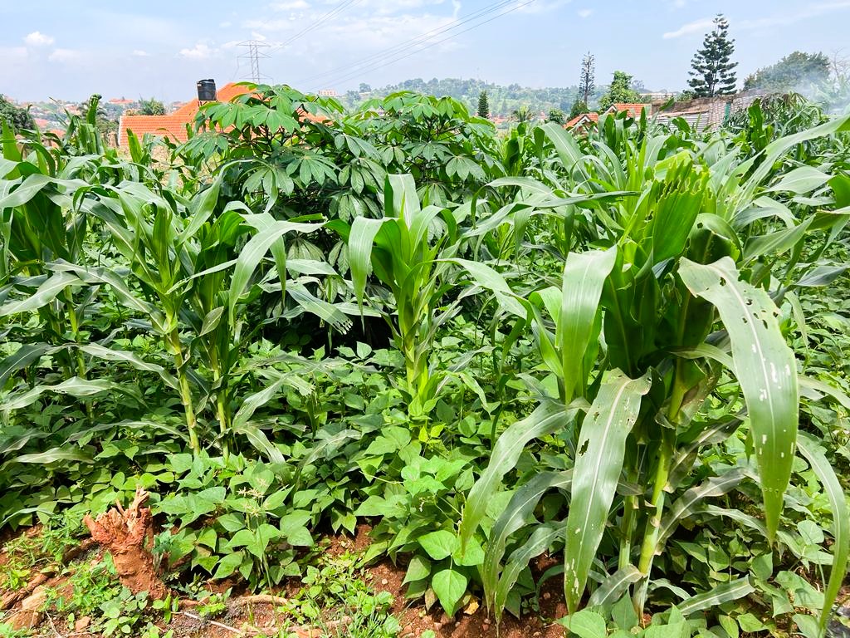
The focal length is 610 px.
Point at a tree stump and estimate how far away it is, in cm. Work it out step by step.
Position in the image: (129, 544)
Edge pixels: (115, 502), (154, 599)
Size in the image = sqrt((154 - 115)^2 + (599 - 502)^2) = 105 px
Physical size: about 21.5 cm
Distance = focal length * physical size / size in the image = 610 * 21.5 / 105 = 124.9 cm
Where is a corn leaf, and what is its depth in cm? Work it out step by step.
Position in the image: (755, 372)
Edge pixels: (725, 257), (774, 537)
Size in the image = sqrt((774 - 725)^2 + (537 - 257)^2) = 284 px
Physical size: about 50.6 cm
Distance = focal length * physical size / size in the image = 610 * 50.6 / 284 = 108.7 cm
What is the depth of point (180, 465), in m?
1.322
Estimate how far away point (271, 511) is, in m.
1.287
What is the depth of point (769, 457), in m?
1.081
